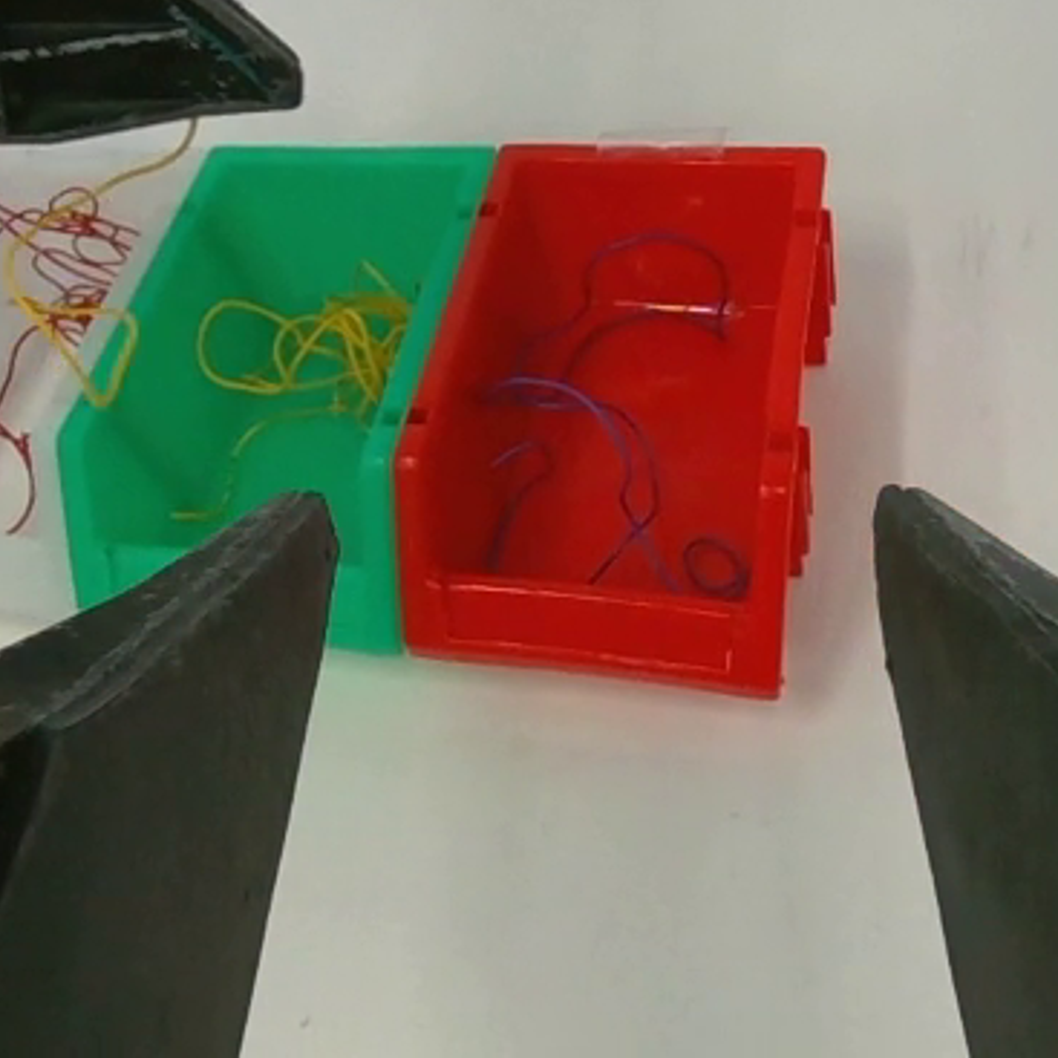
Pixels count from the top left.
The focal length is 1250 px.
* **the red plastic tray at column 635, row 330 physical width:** 119 mm
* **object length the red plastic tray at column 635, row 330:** 181 mm
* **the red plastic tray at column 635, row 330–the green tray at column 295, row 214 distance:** 141 mm
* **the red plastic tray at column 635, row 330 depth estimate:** 494 mm
